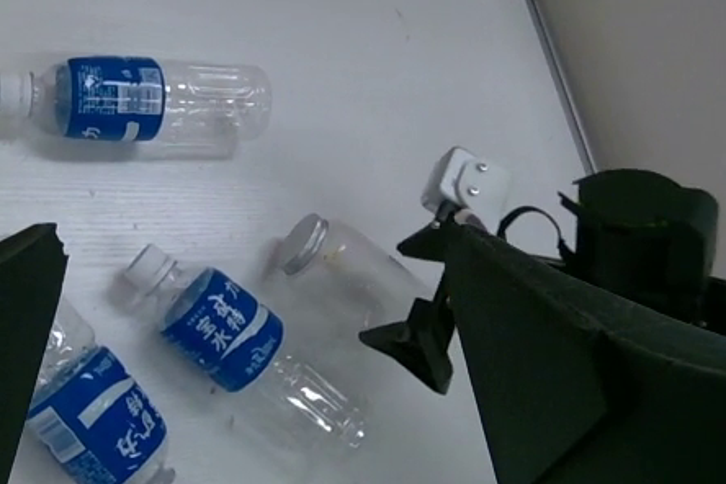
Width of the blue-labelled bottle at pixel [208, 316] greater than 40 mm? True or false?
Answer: True.
